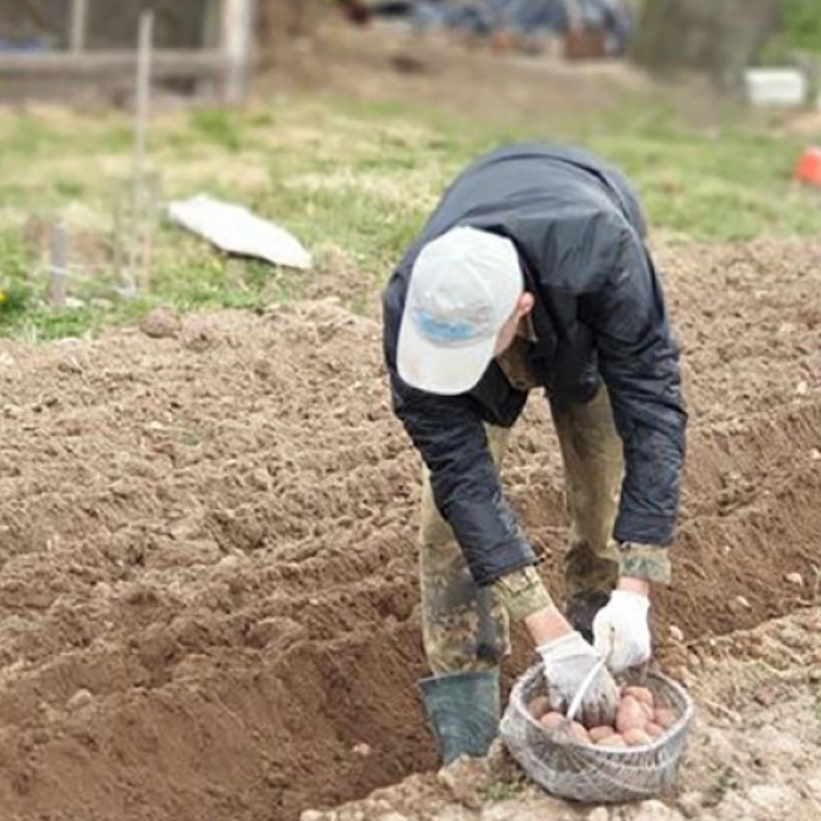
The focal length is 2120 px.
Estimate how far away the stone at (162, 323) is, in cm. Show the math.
Edge pixels: (139, 324), (181, 324)
Physical size ≈ 17.2 cm
Size in pixels = 181 - 139 = 42 px
Depth = focal length * physical size / size in pixels = 2120 * 17.2 / 42 = 868.2 cm
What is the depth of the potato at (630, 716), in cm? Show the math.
Edge pixels: (624, 695), (624, 733)
Physical size ≈ 9.8 cm
Size in pixels = 733 - 695 = 38 px
Depth = focal length * physical size / size in pixels = 2120 * 9.8 / 38 = 546.7 cm
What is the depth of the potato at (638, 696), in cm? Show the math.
Edge pixels: (621, 698), (653, 698)
Physical size ≈ 8.4 cm
Size in pixels = 653 - 621 = 32 px
Depth = focal length * physical size / size in pixels = 2120 * 8.4 / 32 = 556.5 cm
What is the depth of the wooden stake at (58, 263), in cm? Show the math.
Edge pixels: (59, 221), (58, 305)
Physical size ≈ 36.4 cm
Size in pixels = sqrt((59 - 58)^2 + (305 - 221)^2) = 84 px
Depth = focal length * physical size / size in pixels = 2120 * 36.4 / 84 = 918.7 cm
